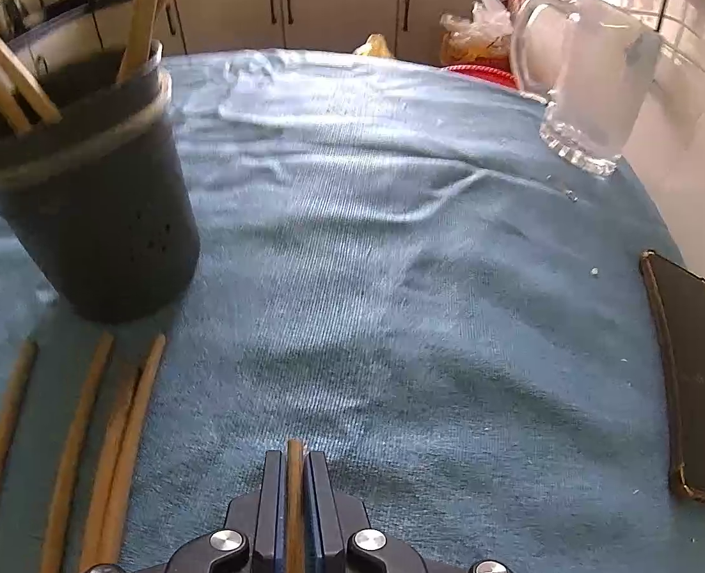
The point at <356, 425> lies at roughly 13.5 centimeters from the camera.
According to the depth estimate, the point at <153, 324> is 15.4 centimeters from the camera.
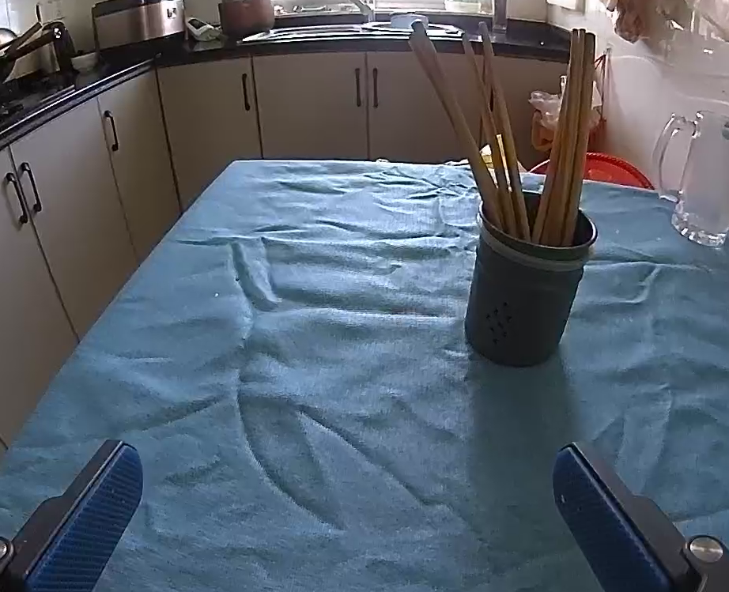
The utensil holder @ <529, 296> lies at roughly 29.9 centimeters from the camera.
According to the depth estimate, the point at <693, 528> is 21.9 centimeters from the camera.
